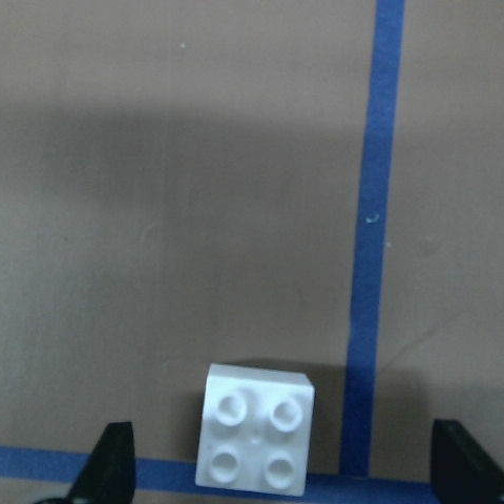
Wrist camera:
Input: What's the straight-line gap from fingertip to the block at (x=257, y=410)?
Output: Right now, the block at (x=257, y=410) is 1.8 cm from the gripper tips.
